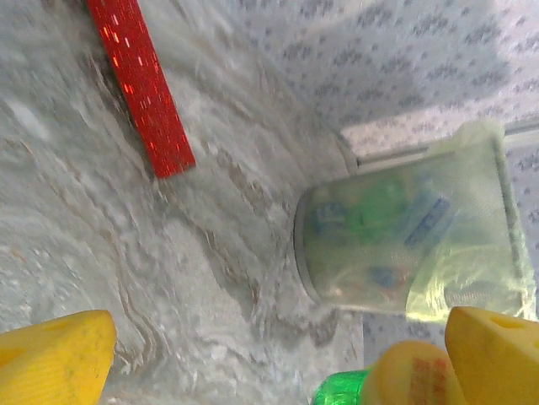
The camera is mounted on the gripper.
TCP line-up move for the red glittery tube at (119, 18) (millimeters; use signs: + is right and up): (-129, 92)
remaining gripper advance to the red glittery tube at (119, 18) (millimeters): 232
